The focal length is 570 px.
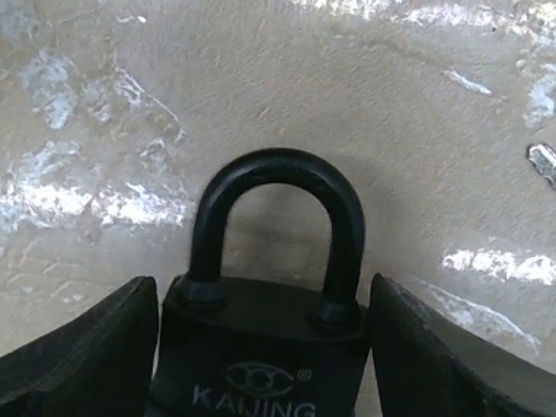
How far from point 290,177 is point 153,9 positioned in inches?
2.45

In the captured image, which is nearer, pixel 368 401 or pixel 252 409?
pixel 252 409

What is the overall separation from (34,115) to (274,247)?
79 mm

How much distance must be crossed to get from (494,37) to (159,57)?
3.43 inches

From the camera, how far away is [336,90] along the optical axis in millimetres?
152

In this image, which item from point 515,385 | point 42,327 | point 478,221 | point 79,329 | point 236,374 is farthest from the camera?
point 42,327

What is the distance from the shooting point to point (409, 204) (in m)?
0.157

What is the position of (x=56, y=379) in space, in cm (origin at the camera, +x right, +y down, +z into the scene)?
(-3.2, 2.5, 8.1)

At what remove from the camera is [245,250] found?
166 millimetres

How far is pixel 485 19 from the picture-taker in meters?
0.144

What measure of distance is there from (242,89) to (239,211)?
3.4 centimetres

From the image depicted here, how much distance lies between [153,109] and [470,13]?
3.42 inches

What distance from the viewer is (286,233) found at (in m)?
0.163

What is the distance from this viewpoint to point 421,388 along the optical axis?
0.098 m

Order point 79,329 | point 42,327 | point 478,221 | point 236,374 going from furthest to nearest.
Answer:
point 42,327
point 478,221
point 236,374
point 79,329

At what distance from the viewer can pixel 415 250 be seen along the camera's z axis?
16.0 centimetres

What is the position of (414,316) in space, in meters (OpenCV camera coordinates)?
(0.026, 0.021, 0.111)

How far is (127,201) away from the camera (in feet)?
0.546

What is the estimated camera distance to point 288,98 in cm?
15.4

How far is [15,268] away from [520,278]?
15.0cm

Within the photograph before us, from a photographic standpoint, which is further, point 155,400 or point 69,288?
point 69,288

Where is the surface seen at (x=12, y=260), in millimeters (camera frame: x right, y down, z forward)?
(-83, 16, 175)
